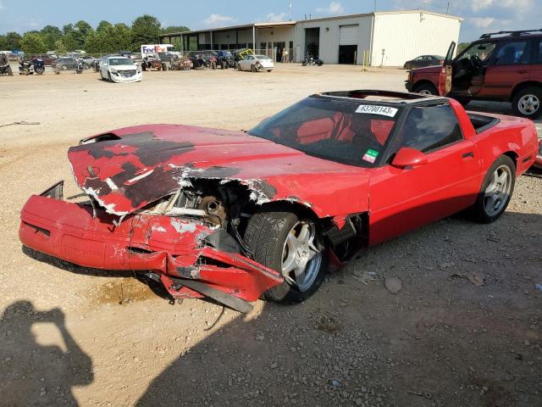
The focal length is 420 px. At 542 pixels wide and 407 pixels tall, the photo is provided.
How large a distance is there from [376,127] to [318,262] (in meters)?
1.30

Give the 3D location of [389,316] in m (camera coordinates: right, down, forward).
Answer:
(0.87, 0.83, 3.10)

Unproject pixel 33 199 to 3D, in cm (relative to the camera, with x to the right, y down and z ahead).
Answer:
(-183, -3, 324)

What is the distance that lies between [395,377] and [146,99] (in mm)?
14875

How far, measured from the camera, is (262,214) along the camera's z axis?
291 cm

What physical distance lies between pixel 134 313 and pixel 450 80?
35.7 ft

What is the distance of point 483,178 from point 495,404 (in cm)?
263

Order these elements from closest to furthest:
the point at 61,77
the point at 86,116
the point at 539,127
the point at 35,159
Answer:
the point at 35,159 < the point at 539,127 < the point at 86,116 < the point at 61,77

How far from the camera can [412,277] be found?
3633 millimetres

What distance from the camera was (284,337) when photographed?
2822mm

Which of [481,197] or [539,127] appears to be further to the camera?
[539,127]

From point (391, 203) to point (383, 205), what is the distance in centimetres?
10

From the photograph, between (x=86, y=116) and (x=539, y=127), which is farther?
(x=86, y=116)

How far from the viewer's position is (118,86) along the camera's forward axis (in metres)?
21.9

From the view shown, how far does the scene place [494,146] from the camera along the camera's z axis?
4.45m

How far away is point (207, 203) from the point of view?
3.08 meters

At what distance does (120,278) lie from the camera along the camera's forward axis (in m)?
3.41

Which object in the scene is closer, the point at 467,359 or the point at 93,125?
the point at 467,359

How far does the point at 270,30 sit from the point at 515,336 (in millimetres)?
60566

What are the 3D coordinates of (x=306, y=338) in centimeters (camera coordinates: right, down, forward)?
(24, 91, 282)

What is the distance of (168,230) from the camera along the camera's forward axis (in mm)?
2719

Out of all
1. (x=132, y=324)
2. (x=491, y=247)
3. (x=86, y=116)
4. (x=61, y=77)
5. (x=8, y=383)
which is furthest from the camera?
(x=61, y=77)

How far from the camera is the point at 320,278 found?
334cm
